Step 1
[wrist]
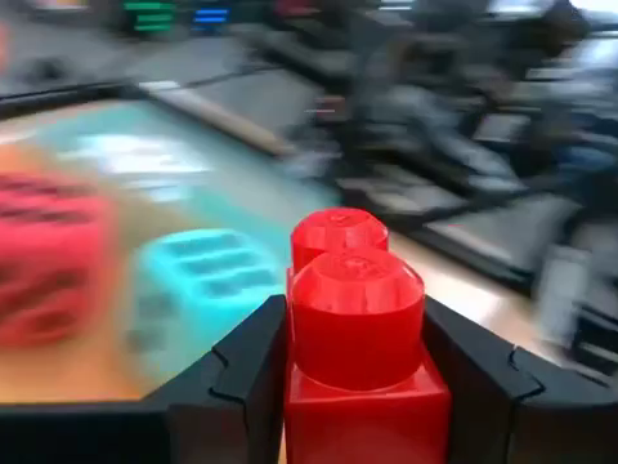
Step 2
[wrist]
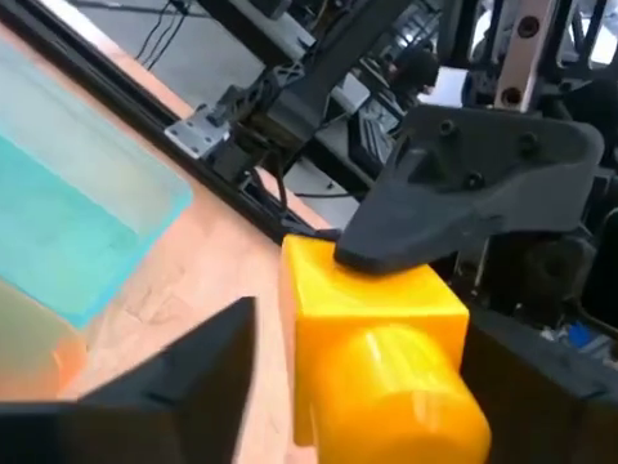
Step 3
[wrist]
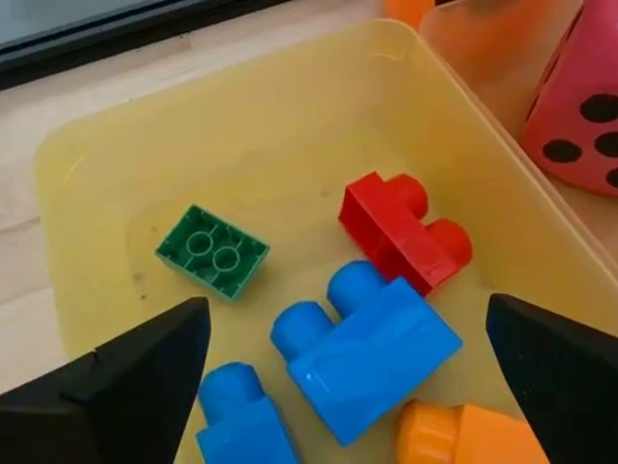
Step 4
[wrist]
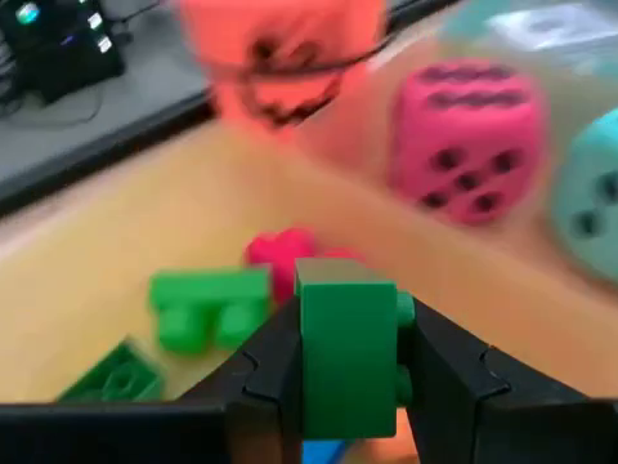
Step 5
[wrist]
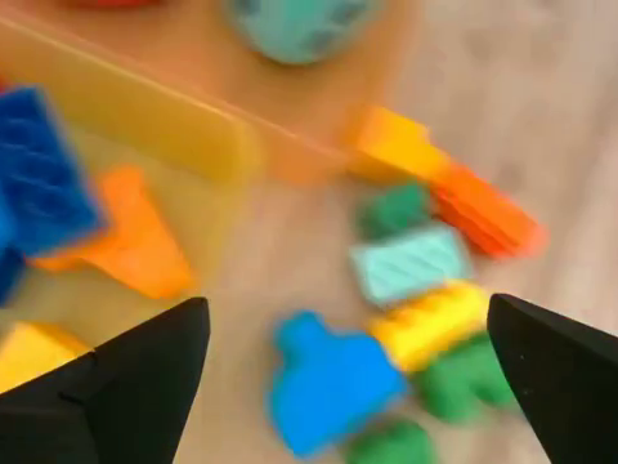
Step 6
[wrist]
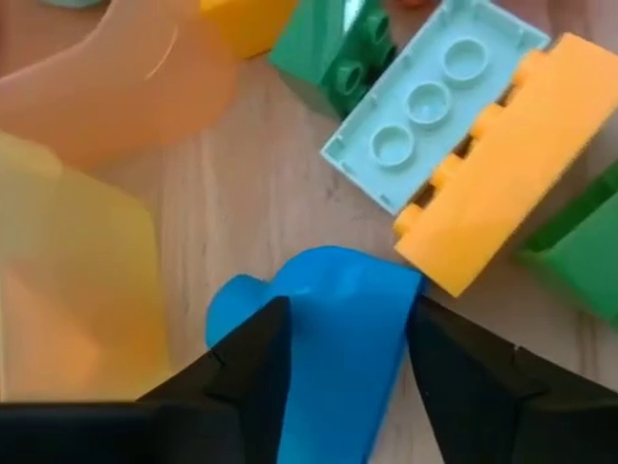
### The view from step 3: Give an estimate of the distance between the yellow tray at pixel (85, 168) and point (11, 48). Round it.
16 centimetres.

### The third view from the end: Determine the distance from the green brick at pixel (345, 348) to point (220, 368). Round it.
3 centimetres.

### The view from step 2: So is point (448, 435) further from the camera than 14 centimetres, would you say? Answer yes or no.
No.

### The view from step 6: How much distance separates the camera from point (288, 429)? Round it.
10 centimetres.

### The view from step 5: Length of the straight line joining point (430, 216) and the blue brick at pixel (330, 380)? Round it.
11 centimetres.

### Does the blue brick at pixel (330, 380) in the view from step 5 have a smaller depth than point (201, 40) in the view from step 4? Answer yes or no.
Yes.

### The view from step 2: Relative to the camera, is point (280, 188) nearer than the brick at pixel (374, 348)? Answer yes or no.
No.

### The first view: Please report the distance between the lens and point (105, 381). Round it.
26 centimetres.

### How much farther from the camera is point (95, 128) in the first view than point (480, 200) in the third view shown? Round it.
20 centimetres.

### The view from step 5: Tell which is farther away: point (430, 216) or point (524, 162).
Point (524, 162).

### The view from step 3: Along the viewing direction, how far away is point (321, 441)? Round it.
19 centimetres.

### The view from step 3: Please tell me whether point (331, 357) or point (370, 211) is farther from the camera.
Point (370, 211).

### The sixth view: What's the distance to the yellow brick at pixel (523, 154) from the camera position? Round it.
9 centimetres.

